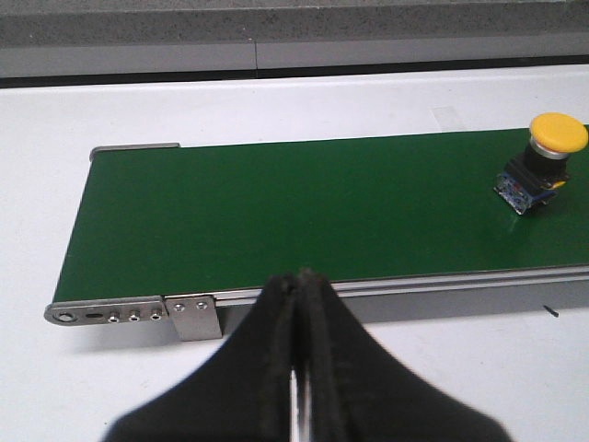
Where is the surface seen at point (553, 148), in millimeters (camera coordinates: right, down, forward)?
(182, -38, 322)

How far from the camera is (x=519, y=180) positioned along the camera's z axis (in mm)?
355

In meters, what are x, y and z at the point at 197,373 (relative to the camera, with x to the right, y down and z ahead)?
(-0.014, 0.025, 0.067)

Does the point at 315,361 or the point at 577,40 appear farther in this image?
the point at 577,40

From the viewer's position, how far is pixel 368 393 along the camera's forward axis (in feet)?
0.20

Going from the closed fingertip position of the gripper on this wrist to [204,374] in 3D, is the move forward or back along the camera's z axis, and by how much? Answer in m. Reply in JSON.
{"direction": "back", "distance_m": 0.050}

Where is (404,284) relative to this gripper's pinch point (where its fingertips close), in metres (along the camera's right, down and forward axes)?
(0.081, 0.028, 0.217)

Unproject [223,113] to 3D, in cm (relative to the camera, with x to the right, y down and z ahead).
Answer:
(-8.8, -10.8, 55.3)

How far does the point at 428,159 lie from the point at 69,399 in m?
0.35

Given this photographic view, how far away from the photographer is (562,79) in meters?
0.60

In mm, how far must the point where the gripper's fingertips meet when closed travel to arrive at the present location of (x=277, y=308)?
28

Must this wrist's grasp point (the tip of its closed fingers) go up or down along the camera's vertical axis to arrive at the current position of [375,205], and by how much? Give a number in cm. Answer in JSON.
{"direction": "up", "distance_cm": 3.0}

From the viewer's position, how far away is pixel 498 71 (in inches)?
24.02

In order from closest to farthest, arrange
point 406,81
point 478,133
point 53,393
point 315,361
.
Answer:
point 315,361
point 53,393
point 478,133
point 406,81

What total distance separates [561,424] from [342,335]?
0.34 metres

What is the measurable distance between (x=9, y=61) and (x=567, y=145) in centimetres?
60.6

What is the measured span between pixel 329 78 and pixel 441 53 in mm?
154

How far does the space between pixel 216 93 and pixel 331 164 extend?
0.792ft

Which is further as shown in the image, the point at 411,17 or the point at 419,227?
the point at 411,17

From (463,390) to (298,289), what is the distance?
0.986 ft

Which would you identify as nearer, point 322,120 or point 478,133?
point 478,133

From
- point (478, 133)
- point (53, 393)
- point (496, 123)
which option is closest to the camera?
point (53, 393)

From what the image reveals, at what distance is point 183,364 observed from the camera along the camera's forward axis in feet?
1.17

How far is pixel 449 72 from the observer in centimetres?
61.0

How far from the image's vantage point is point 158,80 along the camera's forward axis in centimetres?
59.5

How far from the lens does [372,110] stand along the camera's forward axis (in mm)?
558

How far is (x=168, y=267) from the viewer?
1.095ft
